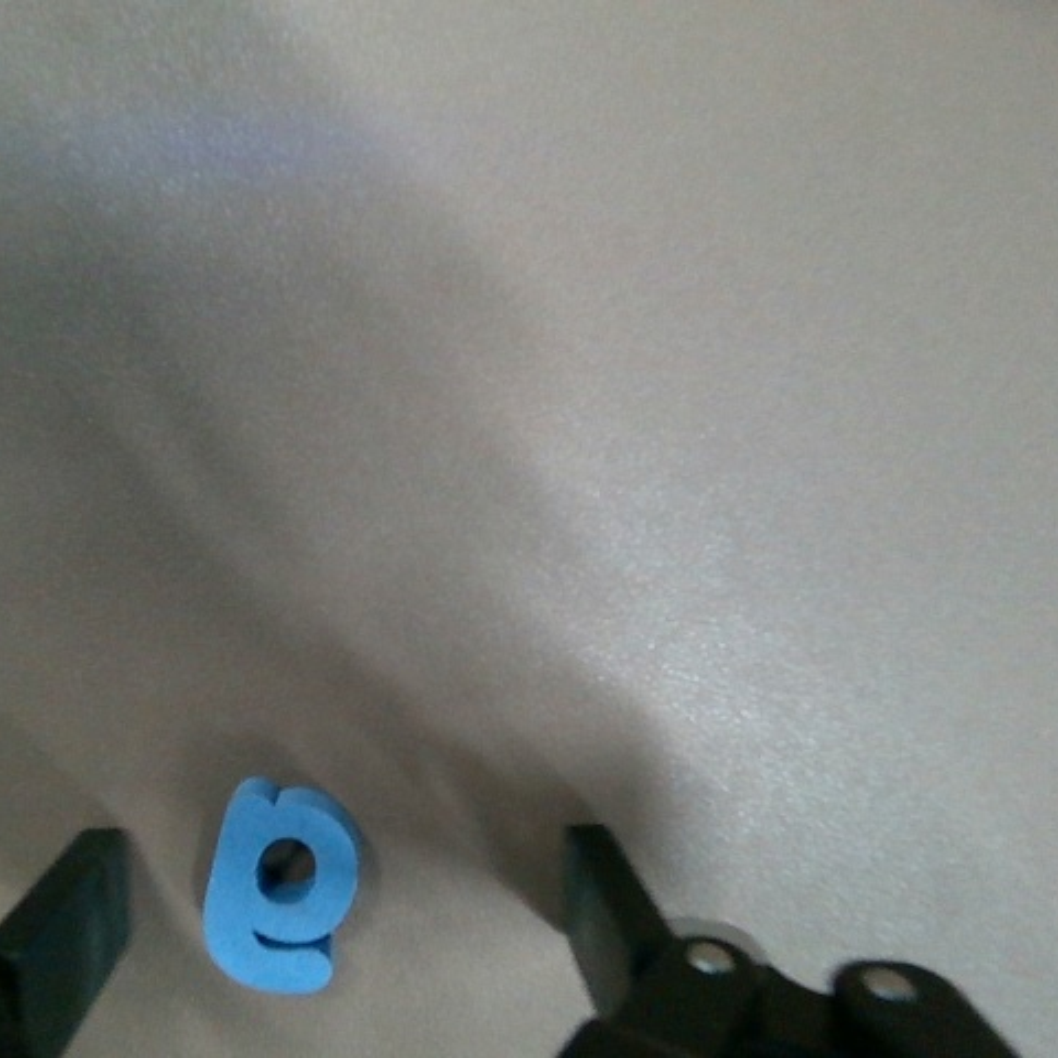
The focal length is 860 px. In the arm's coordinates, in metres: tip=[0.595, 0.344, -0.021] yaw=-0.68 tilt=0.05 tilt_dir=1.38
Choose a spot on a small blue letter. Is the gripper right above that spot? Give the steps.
Small blue letter: at (283, 889)
Where the gripper would land: (347, 842)
Gap right in the picture: about -0.009 m
Gap up in the picture: about 0.002 m
Picture right, in the arm's axes = (cos(yaw), sin(yaw)) = (cos(-0.68), sin(-0.68)) = (0.778, -0.629)
Picture up, in the arm's axes = (-sin(yaw), cos(yaw)) = (0.629, 0.778)
Move = gap right * picture right + gap up * picture up = -0.009 * (0.778, -0.629) + 0.002 * (0.629, 0.778) = (-0.006, 0.007) m
Goal = tip + move = (0.595, 0.344) + (-0.006, 0.007) = (0.589, 0.351) m
Distance to move = sqrt((-0.006)^2 + 0.007^2) = 0.009 m
Lined up (within 0.02 m)? 0.009 < 0.02, so yes
